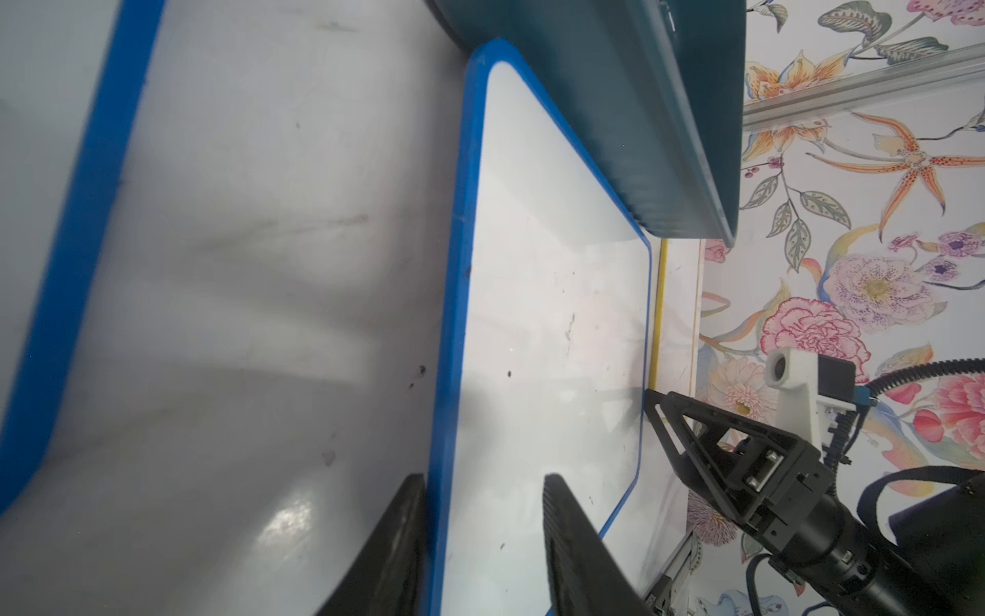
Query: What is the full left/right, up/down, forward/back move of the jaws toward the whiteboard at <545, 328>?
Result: Right 3 cm; up 1 cm; forward 7 cm.
